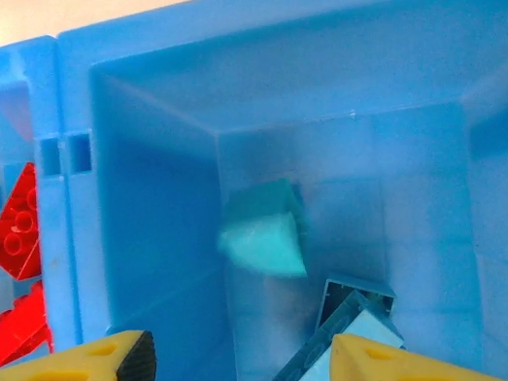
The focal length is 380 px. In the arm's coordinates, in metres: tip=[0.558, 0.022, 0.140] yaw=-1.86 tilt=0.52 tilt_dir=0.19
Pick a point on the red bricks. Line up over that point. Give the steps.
Red bricks: pixel (16, 232)
Spot straight below the gripper: (293, 274)
Error right in the picture ~ -0.160 m
Error up in the picture ~ 0.020 m
Picture right, in the arm's axes = (cos(yaw), sin(yaw)) = (cos(-1.86), sin(-1.86)) = (-0.285, -0.958)
Picture up, in the arm's axes = (-sin(yaw), cos(yaw)) = (0.958, -0.285)
Move = error right * picture right + error up * picture up = -0.160 * (-0.285, -0.958) + 0.020 * (0.958, -0.285) = (0.065, 0.148) m
Target = tip + move = (0.558, 0.022) + (0.065, 0.148) = (0.623, 0.170) m
Length of the move = sqrt(0.065**2 + 0.148**2) = 0.162 m
Lined up to begin with (within 0.02 m)? 0.162 >= 0.02, so no
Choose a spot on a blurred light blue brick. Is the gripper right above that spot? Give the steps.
Blurred light blue brick: pixel (263, 234)
Spot straight below the gripper: (293, 274)
Error right in the picture ~ -0.010 m
Error up in the picture ~ 0.023 m
Picture right, in the arm's axes = (cos(yaw), sin(yaw)) = (cos(-1.86), sin(-1.86)) = (-0.285, -0.958)
Picture up, in the arm's axes = (-sin(yaw), cos(yaw)) = (0.958, -0.285)
Move = error right * picture right + error up * picture up = -0.010 * (-0.285, -0.958) + 0.023 * (0.958, -0.285) = (0.025, 0.003) m
Target = tip + move = (0.558, 0.022) + (0.025, 0.003) = (0.583, 0.025) m
Length of the move = sqrt(0.025**2 + 0.003**2) = 0.025 m
Lined up (within 0.02 m)? 0.025 >= 0.02, so no
